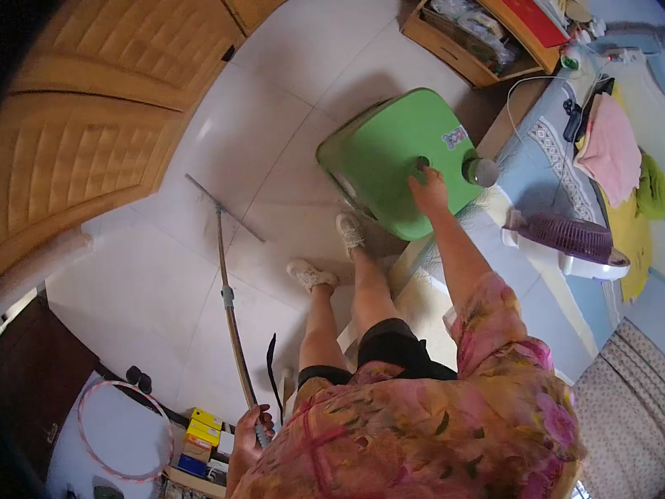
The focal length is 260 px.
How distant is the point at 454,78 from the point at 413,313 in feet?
3.306

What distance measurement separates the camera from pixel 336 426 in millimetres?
201

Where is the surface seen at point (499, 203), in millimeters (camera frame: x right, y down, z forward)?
(439, -126, 565)

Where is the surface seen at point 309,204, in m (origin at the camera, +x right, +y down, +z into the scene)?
(-0.093, -0.181, 1.020)

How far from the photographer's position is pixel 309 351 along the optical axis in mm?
662

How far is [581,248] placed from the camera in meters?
0.365

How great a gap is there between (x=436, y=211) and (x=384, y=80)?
80.5 centimetres

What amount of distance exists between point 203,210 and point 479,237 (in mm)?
1048

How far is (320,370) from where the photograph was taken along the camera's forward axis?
0.584 m

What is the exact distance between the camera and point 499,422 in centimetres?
10.3

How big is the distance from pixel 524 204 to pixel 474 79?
1.962 feet

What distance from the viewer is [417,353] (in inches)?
20.12

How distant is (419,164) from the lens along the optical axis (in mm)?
537

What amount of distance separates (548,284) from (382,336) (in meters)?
0.689

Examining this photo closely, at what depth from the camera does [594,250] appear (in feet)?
1.128

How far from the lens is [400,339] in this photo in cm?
51.7

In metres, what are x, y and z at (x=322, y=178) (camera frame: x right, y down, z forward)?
(-0.045, -0.284, 0.994)
